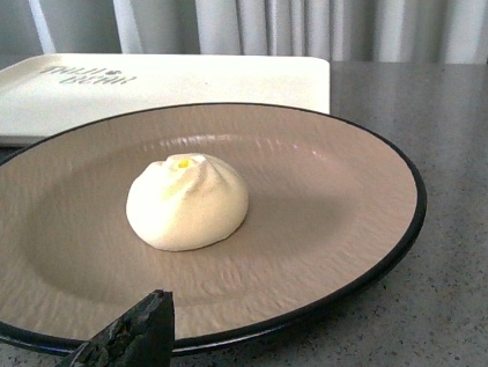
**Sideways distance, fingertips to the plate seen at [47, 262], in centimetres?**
13 centimetres left

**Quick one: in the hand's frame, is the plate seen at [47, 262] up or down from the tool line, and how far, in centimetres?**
6 centimetres down

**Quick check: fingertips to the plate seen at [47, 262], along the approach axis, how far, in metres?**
0.09 metres

